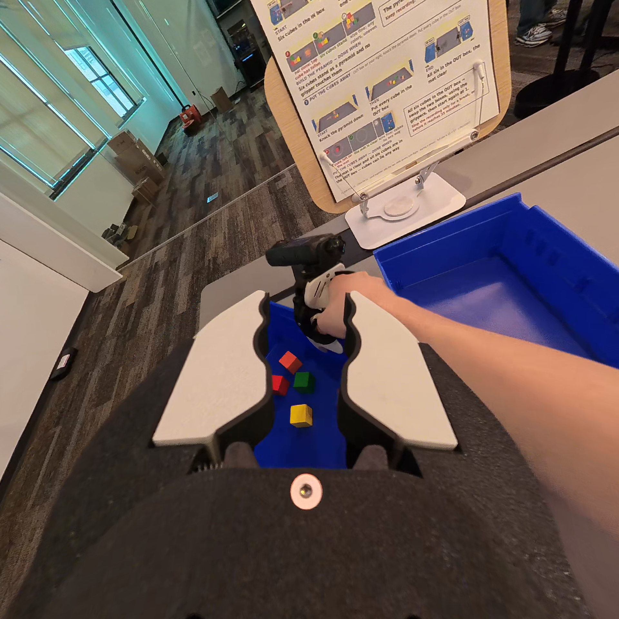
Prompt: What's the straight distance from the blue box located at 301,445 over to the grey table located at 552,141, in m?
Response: 0.75 m

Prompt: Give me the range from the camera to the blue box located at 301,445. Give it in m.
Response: 0.39 m

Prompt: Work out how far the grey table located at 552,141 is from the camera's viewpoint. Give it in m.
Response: 0.52 m

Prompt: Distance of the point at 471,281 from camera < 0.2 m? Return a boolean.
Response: false

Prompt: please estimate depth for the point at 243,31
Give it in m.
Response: 4.86 m

